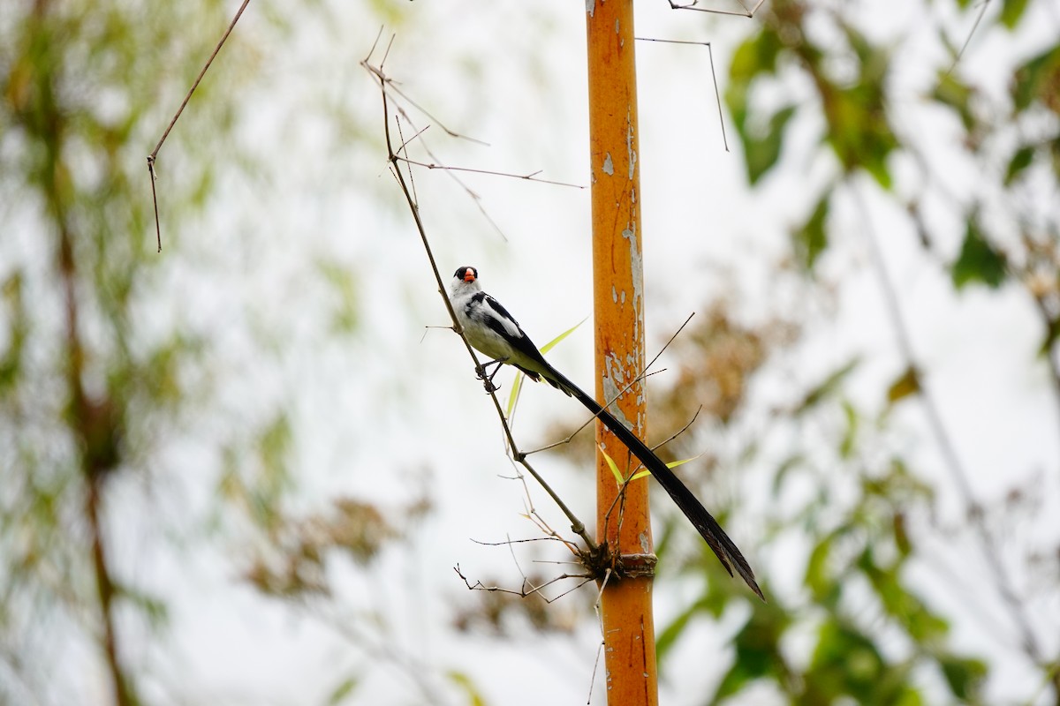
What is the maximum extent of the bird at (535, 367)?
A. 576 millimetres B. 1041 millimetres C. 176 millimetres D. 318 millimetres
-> D
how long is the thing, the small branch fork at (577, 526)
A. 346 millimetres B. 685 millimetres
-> A
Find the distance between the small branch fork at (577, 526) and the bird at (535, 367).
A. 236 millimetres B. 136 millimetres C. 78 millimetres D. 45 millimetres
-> A
